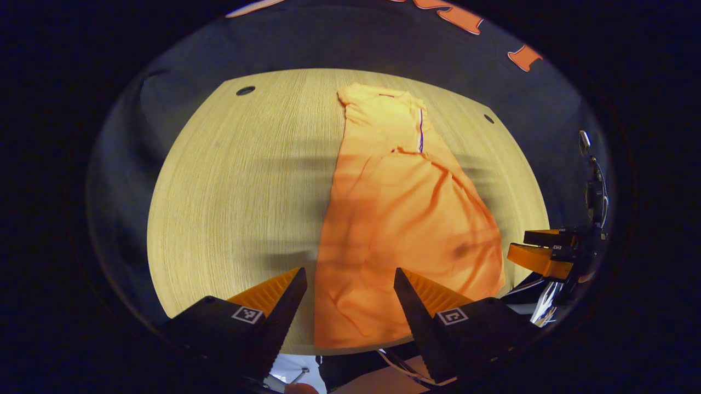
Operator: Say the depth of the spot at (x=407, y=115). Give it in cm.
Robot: 32.5 cm.
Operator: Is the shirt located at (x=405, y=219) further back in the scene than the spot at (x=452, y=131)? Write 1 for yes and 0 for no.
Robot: 0
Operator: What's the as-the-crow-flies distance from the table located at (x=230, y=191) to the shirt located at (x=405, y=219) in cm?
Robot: 26.6 cm.
